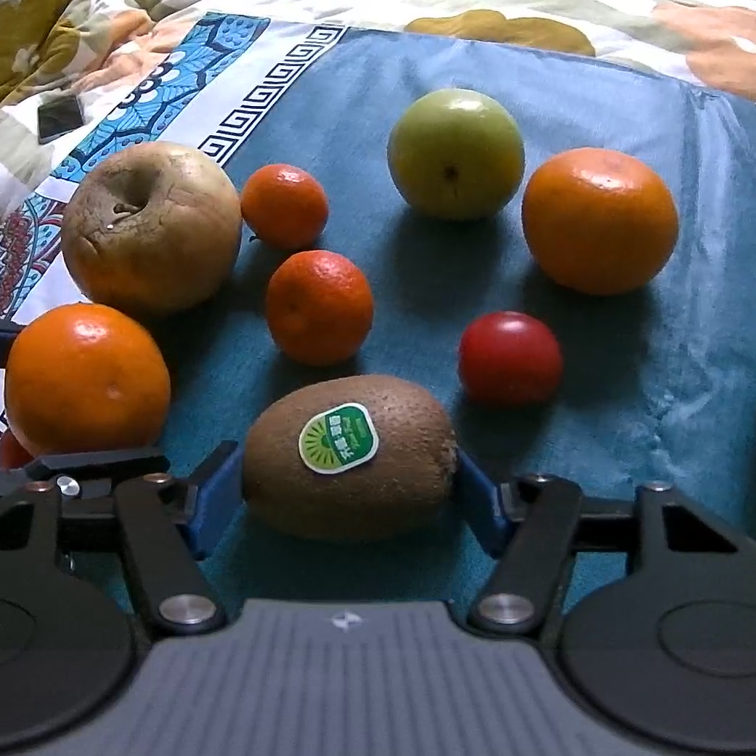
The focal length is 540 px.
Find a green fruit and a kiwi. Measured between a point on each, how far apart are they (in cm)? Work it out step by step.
Green fruit: pixel (455, 147), depth ≈ 18.7 cm
Kiwi: pixel (379, 485), depth ≈ 12.2 cm
Gap across the image ≈ 10.6 cm
Depth gap = 18.7 - 12.2 = 6.5 cm
Distance = √(gap across the image² + depth gap²) = √(10.6² + 6.5²) = 12.4 cm
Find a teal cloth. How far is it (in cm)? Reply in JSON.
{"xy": [665, 393], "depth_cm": 16.1}
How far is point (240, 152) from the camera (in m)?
0.274
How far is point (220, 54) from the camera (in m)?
0.344
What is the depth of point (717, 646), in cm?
4.2
